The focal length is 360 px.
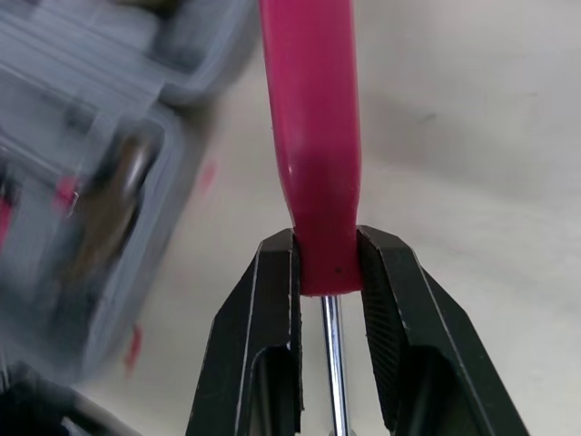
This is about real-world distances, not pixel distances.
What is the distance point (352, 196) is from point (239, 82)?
0.259ft

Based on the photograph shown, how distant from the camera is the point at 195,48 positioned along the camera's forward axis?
133mm

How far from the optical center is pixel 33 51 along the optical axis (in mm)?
143

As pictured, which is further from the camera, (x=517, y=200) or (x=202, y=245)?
(x=202, y=245)

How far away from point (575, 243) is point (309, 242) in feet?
0.324

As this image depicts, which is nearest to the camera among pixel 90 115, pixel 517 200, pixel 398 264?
pixel 398 264

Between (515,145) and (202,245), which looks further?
(202,245)

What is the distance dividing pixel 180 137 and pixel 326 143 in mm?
71

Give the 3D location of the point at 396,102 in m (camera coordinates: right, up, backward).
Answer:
(0.040, 0.042, -0.133)

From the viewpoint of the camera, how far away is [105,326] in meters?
0.146

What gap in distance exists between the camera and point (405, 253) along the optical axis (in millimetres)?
76

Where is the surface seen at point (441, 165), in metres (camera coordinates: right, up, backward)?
(0.056, 0.018, -0.130)

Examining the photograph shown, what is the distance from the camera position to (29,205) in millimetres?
153

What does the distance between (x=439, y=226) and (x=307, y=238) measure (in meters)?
0.066

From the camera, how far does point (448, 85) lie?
0.129 meters

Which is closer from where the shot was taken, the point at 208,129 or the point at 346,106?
the point at 346,106

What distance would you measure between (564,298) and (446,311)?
0.293 feet

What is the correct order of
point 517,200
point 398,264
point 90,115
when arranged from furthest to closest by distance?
1. point 90,115
2. point 517,200
3. point 398,264

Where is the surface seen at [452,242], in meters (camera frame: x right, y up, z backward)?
(0.060, -0.010, -0.129)

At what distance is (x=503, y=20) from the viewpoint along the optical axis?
0.124 meters

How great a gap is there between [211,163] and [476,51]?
107mm

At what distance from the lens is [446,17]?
128 millimetres

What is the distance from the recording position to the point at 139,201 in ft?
0.448
